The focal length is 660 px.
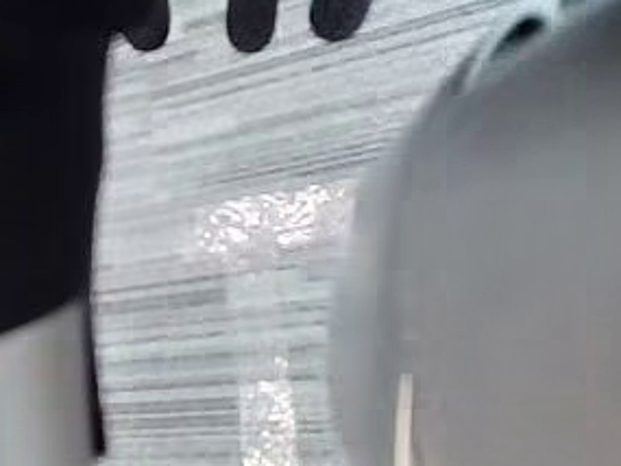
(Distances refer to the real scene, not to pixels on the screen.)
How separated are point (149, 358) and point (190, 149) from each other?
0.699 feet

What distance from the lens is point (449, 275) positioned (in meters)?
0.178

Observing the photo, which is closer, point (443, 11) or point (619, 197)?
point (619, 197)

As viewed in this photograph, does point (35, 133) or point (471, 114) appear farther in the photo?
point (471, 114)

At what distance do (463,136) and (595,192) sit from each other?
45 millimetres

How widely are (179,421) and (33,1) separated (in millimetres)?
595

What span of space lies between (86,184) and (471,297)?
0.410 ft

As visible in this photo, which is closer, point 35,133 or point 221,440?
point 35,133

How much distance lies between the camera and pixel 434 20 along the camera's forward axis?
2.044 ft

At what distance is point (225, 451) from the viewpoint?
0.588 metres

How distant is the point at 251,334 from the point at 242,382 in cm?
4.3

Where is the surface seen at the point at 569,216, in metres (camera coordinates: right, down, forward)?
(0.048, -0.004, 0.143)

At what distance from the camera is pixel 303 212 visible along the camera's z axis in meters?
0.617

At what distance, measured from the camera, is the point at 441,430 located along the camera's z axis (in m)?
0.191

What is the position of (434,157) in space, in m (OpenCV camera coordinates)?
(0.032, -0.021, 0.192)

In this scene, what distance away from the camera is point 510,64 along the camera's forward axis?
0.165 metres

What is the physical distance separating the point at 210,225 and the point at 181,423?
0.610 ft

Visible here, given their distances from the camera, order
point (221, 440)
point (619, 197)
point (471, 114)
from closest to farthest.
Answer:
point (619, 197)
point (471, 114)
point (221, 440)

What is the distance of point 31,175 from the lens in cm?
5.4

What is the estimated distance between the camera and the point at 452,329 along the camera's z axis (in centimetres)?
18.0

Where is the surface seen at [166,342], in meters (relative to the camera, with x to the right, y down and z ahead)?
(-0.136, 0.105, 0.624)

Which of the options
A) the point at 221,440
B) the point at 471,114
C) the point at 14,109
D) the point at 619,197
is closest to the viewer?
the point at 14,109

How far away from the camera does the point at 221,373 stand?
60.5cm
